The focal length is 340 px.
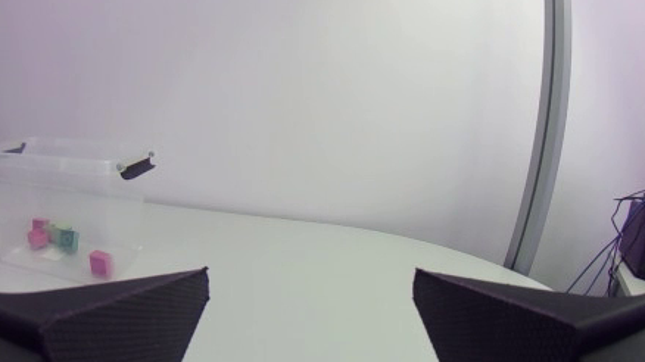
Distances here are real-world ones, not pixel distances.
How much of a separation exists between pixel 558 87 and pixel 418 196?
444mm

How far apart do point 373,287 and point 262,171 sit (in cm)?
39.9

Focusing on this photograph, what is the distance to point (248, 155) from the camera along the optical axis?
772 mm

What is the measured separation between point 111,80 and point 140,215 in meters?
0.435

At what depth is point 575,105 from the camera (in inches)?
34.91

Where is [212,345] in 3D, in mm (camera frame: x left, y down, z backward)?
(120, 180, -324)

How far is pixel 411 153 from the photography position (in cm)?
81.1

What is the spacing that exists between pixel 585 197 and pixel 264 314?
120.5 cm

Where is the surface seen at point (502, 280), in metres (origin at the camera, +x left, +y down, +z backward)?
(-0.363, 0.196, -0.581)

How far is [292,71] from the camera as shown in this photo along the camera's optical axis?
74.1cm

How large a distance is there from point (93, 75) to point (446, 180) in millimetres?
961

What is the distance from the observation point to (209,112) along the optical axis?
2.432ft

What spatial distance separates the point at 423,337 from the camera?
38.7 cm

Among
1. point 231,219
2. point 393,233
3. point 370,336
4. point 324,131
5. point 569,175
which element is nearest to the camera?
point 370,336

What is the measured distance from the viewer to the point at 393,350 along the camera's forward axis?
1.176 feet

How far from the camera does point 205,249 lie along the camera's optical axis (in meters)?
0.560

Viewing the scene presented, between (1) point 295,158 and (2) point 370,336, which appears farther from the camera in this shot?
(1) point 295,158

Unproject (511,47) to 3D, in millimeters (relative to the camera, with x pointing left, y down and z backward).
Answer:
(-528, -375, -775)

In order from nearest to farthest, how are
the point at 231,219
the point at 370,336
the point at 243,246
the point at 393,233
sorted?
1. the point at 370,336
2. the point at 243,246
3. the point at 231,219
4. the point at 393,233

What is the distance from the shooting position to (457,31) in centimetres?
75.4

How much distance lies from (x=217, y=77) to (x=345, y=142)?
0.338 meters

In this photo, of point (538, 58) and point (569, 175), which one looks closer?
point (538, 58)

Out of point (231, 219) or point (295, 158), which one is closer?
point (231, 219)
